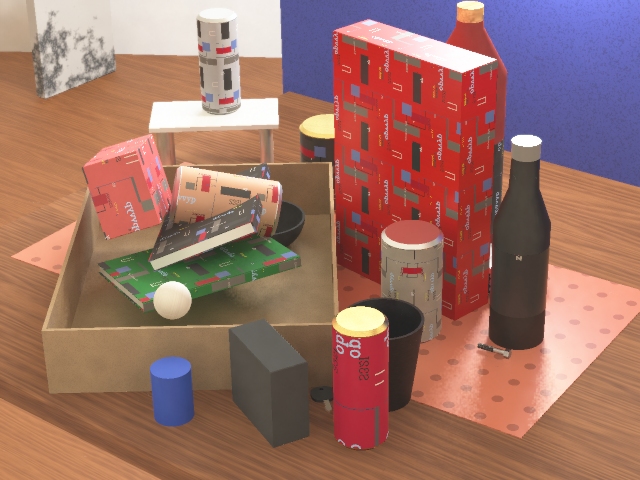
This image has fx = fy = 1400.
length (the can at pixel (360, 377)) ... 14 cm
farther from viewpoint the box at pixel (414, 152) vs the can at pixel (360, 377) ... the box
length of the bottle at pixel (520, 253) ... 24 cm
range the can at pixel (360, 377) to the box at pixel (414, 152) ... 31 cm
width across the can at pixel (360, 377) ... 5 cm
